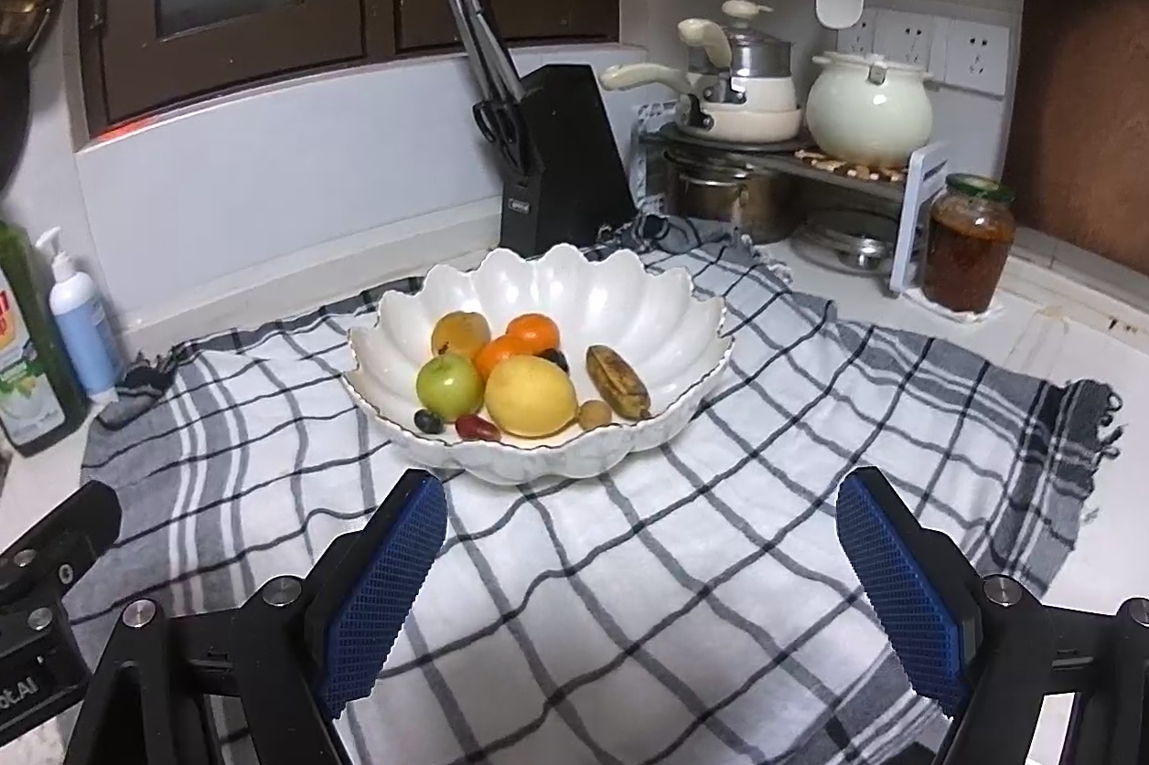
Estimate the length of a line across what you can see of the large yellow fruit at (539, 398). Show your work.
Actual size ≈ 6.4 cm
Edge pixels: (485, 388), (577, 406)
Apparent size = √((577 - 485)² + (406 - 388)²) = 94 px
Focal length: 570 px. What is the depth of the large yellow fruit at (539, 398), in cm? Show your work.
Depth = focal length × actual size / apparent size = 570 × 6.4 / 94 = 38.8 cm
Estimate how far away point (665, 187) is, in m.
0.767
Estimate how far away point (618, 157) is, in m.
0.680
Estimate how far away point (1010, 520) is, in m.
0.302
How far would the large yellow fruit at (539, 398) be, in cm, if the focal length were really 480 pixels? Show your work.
Depth = focal length × actual size / apparent size = 480 × 6.4 / 94 = 32.7 cm
